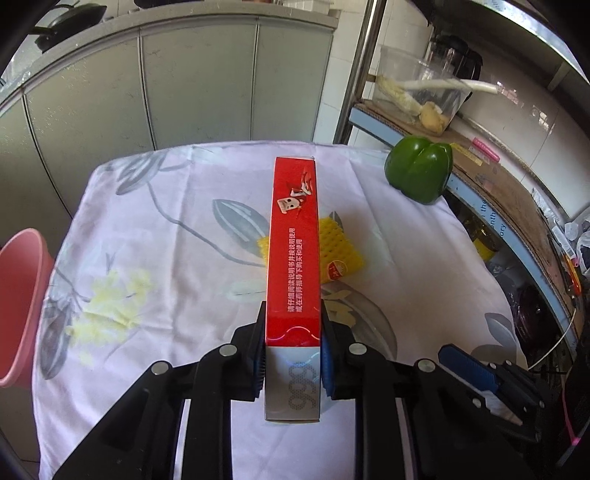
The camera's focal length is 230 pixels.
Quick one: depth of the spot at 392,221?
Options: 0.242 meters | 0.462 meters
0.242 meters
Distance of the spot at 357,376 from the lens?
Options: 0.293 meters | 0.069 meters | 0.143 meters
0.069 meters
Tell me which of the spot at 473,175 and the spot at 330,379 sits nearer to the lens.
Options: the spot at 473,175 | the spot at 330,379
the spot at 330,379
The spot at 346,182 vs the spot at 304,394: is the first one farther from the camera?
Options: No | Yes
Yes
the depth at the spot at 339,394?
Options: 0.124 meters | 0.067 meters
0.067 meters
